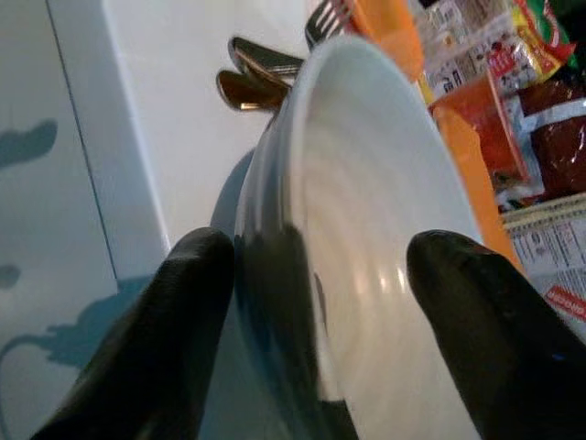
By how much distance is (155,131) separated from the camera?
0.117 meters

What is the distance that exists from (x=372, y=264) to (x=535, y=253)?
240mm

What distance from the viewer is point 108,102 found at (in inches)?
4.70

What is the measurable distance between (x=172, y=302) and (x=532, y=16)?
512 millimetres

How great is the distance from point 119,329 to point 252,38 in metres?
0.151

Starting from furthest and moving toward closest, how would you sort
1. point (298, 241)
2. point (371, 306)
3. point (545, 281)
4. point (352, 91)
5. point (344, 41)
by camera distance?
1. point (545, 281)
2. point (371, 306)
3. point (352, 91)
4. point (344, 41)
5. point (298, 241)

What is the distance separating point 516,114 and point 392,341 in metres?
0.366

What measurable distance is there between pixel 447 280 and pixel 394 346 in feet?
0.333

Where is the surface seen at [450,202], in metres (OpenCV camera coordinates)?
(0.078, -0.006, 0.181)

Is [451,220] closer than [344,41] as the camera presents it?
No

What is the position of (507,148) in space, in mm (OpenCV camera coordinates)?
(190, -58, 325)

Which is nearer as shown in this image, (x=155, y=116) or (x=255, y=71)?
(x=155, y=116)

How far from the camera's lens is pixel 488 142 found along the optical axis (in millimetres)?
329

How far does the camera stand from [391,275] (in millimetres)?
186

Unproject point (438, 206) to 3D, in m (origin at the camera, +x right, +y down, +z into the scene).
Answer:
(0.072, -0.004, 0.182)

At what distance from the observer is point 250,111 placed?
6.21 inches

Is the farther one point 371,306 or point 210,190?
point 371,306

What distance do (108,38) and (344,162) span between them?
0.105 meters

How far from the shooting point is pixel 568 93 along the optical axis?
1.298 feet

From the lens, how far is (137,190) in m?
0.115

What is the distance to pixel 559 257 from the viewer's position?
33.0 cm

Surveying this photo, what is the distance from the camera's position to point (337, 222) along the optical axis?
0.178 meters

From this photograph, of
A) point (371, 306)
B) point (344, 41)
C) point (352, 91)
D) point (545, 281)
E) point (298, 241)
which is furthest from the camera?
point (545, 281)
